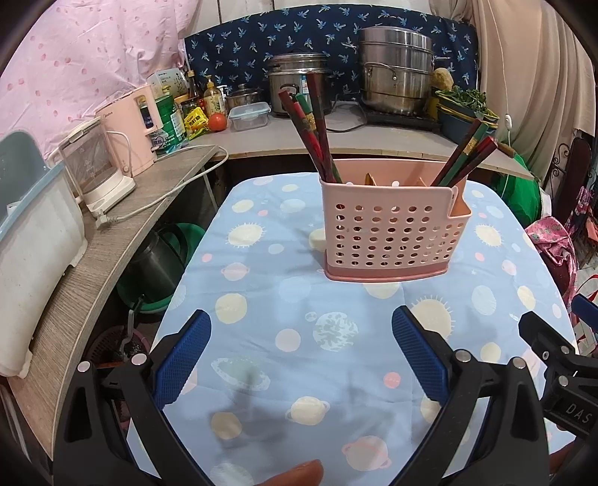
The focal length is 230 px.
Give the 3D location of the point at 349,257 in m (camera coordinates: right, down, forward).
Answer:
(0.061, 0.018, 0.277)

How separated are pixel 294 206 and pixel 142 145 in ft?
1.622

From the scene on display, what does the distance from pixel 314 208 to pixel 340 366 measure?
28.5cm

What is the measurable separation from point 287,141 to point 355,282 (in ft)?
1.528

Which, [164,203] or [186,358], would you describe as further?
[164,203]

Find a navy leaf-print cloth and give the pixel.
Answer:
(329,41)

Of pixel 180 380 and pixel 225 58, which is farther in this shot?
pixel 225 58

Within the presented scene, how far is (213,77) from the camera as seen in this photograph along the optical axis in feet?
2.981

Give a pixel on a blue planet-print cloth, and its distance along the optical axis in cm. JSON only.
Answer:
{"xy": [269, 292], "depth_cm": 30.3}

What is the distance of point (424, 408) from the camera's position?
0.168 meters

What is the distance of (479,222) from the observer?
13.81 inches

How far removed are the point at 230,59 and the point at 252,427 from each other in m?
1.308

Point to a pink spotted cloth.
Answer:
(75,56)

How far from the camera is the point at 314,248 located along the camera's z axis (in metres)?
0.352

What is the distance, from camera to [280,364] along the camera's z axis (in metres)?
0.230

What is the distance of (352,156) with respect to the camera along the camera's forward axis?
0.574 metres

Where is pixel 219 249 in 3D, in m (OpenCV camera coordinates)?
(-0.136, 0.012, 0.373)

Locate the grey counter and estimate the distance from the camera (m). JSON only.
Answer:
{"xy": [112, 224], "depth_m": 0.353}

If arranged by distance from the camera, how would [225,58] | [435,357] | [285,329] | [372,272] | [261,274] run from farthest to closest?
1. [225,58]
2. [261,274]
3. [372,272]
4. [285,329]
5. [435,357]

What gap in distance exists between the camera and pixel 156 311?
1.571 feet

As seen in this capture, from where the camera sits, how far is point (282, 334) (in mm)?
257

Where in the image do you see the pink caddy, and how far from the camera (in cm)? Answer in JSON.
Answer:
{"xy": [392, 232], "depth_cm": 23.9}
